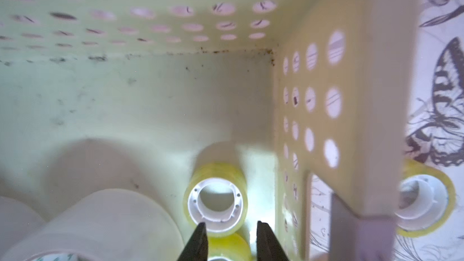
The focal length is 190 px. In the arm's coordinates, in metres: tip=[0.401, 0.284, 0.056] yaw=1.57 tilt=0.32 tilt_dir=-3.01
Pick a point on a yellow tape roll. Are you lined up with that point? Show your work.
Yellow tape roll: at (220, 174)
Going straight down, the gripper lands at: (236, 202)
Gap right in the picture ≈ -0.011 m
Gap up in the picture ≈ 0.017 m
Picture right, in the arm's axes = (cos(yaw), sin(yaw)) = (cos(1.57), sin(1.57)) = (0.001, 1.000)
Picture up, in the arm's axes = (-sin(yaw), cos(yaw)) = (-1.000, 0.001)
Move = gap right × picture right + gap up × picture up = -0.011 × (0.001, 1.000) + 0.017 × (-1.000, 0.001) = (-0.017, -0.011) m
Goal = tip + move = (0.401, 0.284) + (-0.017, -0.011) = (0.384, 0.273) m
Distance to move = √((-0.017)² + (-0.011)²) = 0.02025 m
Lined up (within 0.02 m)? 0.02025 ≥ 0.02, so no
